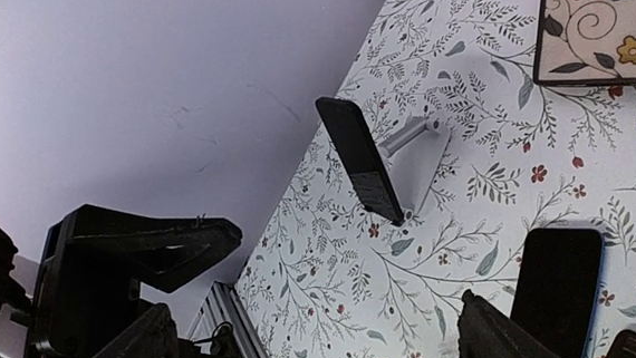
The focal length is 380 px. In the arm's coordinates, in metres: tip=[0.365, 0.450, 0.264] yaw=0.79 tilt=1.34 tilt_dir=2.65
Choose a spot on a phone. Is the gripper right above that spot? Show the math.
Phone: at (558, 282)
Where the gripper would land: (570, 341)
Offset right in the image ~ 0.004 m
Offset up in the image ~ 0.049 m
Image right, in the arm's axes = (cos(yaw), sin(yaw)) = (cos(0.79), sin(0.79)) = (0.704, 0.710)
Image up, in the arm's axes = (-sin(yaw), cos(yaw)) = (-0.710, 0.704)
Move = offset right * image right + offset up * image up = 0.004 * (0.704, 0.710) + 0.049 * (-0.710, 0.704) = (-0.032, 0.037) m
New position = tip + move = (0.365, 0.450) + (-0.032, 0.037) = (0.333, 0.487) m
Length of the move = sqrt((-0.032)**2 + 0.037**2) = 0.049 m
Lined up (within 0.02 m)? 0.049 >= 0.02, so no
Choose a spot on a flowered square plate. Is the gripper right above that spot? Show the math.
Flowered square plate: at (603, 36)
Where the gripper would land: (570, 341)
Offset right in the image ~ 0.145 m
Offset up in the image ~ 0.224 m
Image right, in the arm's axes = (cos(yaw), sin(yaw)) = (cos(0.79), sin(0.79)) = (0.704, 0.710)
Image up, in the arm's axes = (-sin(yaw), cos(yaw)) = (-0.710, 0.704)
Move = offset right * image right + offset up * image up = 0.145 * (0.704, 0.710) + 0.224 * (-0.710, 0.704) = (-0.057, 0.261) m
New position = tip + move = (0.365, 0.450) + (-0.057, 0.261) = (0.308, 0.711) m
Length of the move = sqrt((-0.057)**2 + 0.261**2) = 0.267 m
Lined up (within 0.02 m)? 0.267 >= 0.02, so no
